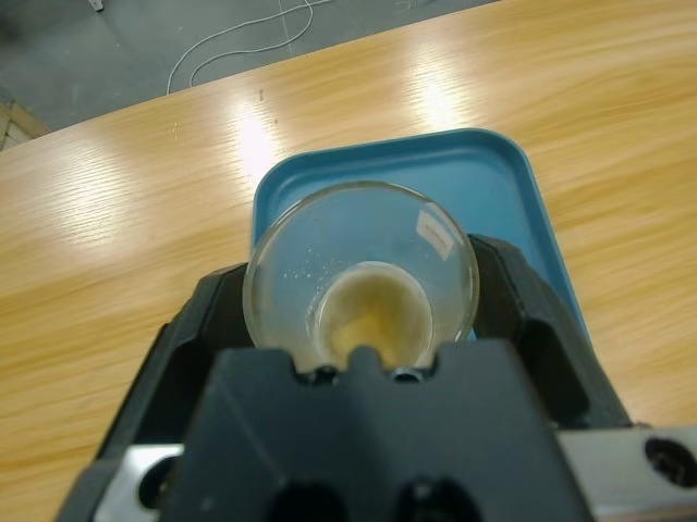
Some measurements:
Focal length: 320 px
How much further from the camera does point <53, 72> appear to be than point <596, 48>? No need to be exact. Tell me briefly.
147 cm behind.
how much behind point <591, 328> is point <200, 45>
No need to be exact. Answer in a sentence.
Point <200, 45> is 140 cm farther back.
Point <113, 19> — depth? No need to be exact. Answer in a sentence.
Point <113, 19> sits about 181 cm away.
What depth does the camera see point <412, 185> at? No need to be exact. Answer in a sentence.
The camera is 21 cm from point <412, 185>.
